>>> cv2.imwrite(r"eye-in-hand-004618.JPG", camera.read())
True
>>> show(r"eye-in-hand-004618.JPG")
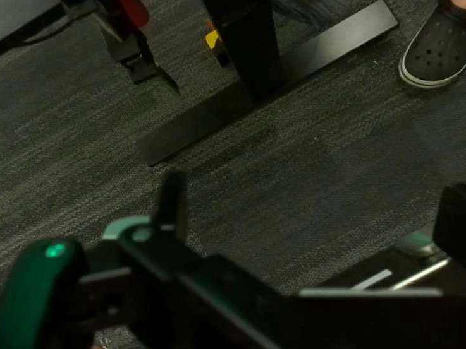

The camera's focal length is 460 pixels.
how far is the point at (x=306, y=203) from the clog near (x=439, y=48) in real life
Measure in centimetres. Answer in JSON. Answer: {"value_cm": 40.9}
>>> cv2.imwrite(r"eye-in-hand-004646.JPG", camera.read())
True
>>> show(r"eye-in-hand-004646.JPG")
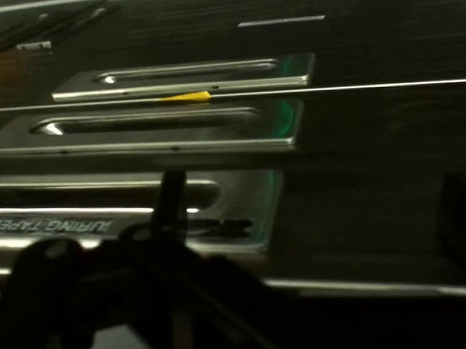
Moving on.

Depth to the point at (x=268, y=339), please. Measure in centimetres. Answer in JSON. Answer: {"value_cm": 7.4}
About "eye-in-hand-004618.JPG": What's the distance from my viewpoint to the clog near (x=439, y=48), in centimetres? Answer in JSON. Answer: {"value_cm": 92.9}
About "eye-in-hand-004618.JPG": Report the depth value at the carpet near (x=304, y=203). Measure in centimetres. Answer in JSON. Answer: {"value_cm": 99.6}
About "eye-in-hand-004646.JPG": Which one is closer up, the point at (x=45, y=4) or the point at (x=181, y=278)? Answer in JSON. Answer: {"value": "point at (x=181, y=278)"}
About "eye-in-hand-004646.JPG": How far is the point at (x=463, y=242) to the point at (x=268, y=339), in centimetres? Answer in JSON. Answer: {"value_cm": 9.8}
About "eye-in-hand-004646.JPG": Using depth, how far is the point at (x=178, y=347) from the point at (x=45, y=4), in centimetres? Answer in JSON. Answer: {"value_cm": 103.6}
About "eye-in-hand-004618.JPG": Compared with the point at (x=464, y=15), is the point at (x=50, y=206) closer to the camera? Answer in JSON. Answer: {"value": false}
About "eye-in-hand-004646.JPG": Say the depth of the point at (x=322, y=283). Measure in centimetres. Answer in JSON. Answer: {"value_cm": 16.9}
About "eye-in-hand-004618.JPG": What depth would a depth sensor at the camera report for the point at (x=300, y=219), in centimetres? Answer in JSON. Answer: {"value_cm": 99.3}
